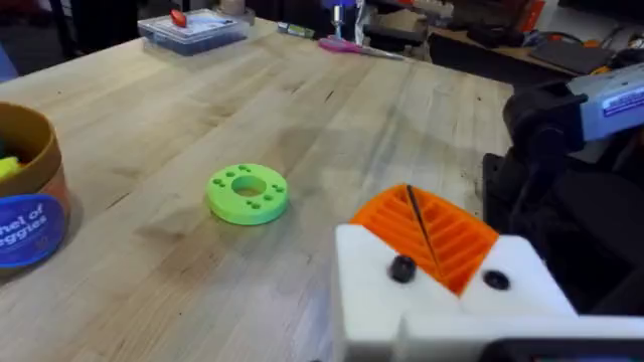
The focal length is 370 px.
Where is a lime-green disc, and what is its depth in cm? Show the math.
Position in the image: (247, 189)
Opposite edges: (206, 194), (287, 194)
Size in the image = 287 - 206 = 81 px
Physical size ≈ 8.5 cm
Depth = focal length * physical size / size in the image = 370 * 8.5 / 81 = 38.8 cm
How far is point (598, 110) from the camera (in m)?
0.367
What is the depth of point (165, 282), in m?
0.317
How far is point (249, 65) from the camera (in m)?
0.728
